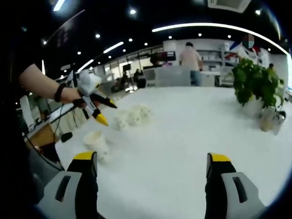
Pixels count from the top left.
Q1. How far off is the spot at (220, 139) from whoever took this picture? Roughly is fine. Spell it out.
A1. Twenty-eight centimetres.

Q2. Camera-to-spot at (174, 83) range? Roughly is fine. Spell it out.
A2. One hundred eleven centimetres.

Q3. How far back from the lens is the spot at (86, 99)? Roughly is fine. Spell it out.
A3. Twenty-eight centimetres.

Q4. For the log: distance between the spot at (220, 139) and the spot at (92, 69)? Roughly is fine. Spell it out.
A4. Six hundred eighty-four centimetres.

